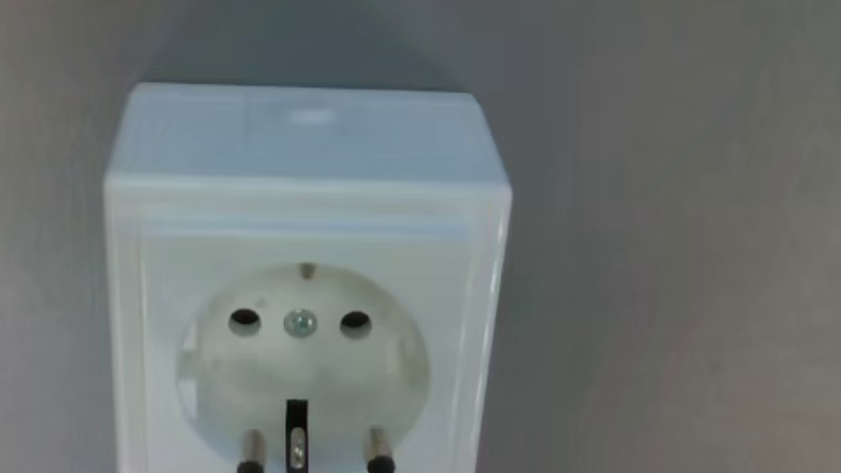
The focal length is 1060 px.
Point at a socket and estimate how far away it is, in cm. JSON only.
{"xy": [303, 235], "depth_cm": 15.3}
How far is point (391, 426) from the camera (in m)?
0.17
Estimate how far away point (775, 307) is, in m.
0.22
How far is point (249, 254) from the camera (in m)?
0.15
